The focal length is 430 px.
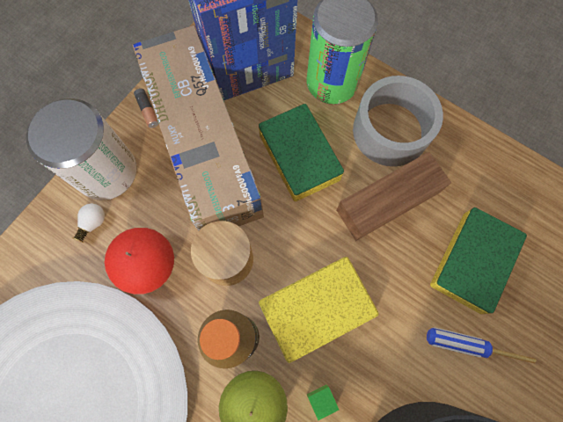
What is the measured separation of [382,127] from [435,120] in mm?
70

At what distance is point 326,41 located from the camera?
437 millimetres

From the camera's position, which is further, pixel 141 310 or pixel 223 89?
pixel 223 89

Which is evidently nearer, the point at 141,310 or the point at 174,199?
the point at 141,310

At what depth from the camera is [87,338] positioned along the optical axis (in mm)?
465

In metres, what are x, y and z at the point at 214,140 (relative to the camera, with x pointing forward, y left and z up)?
(0.450, 0.070, 0.073)

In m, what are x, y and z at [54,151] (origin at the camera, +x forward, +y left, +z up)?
(0.410, 0.214, 0.056)

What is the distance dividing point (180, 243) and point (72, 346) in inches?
6.15

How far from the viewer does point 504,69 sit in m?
1.304

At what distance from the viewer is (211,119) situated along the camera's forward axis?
0.457 m

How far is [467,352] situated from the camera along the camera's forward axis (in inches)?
17.87

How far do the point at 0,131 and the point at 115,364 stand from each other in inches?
42.27

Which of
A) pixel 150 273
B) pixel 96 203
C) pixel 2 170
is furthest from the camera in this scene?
pixel 2 170

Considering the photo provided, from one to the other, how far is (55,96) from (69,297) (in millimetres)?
1010

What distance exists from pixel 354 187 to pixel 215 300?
8.17 inches

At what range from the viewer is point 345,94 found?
526 mm

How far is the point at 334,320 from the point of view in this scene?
0.450 m

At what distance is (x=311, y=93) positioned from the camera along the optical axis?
0.545 metres

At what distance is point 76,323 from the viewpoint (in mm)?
466

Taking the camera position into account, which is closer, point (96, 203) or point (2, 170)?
point (96, 203)

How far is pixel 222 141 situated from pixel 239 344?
0.207 meters

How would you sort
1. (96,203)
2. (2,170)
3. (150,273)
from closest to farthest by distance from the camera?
1. (150,273)
2. (96,203)
3. (2,170)

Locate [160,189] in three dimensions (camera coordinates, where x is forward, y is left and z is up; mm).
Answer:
(516, 144, 26)
